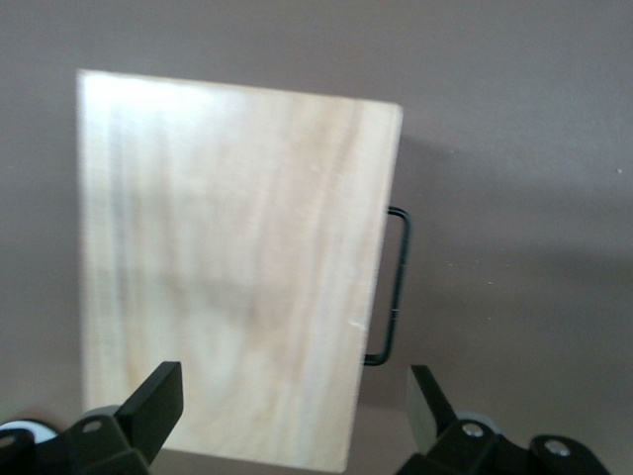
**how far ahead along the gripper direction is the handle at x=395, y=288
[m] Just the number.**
0.370

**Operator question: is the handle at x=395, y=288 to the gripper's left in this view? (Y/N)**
N

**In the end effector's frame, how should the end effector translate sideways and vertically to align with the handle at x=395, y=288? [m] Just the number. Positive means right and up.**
0.115, -0.035

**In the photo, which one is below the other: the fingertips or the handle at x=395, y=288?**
the fingertips

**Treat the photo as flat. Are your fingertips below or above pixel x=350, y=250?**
below

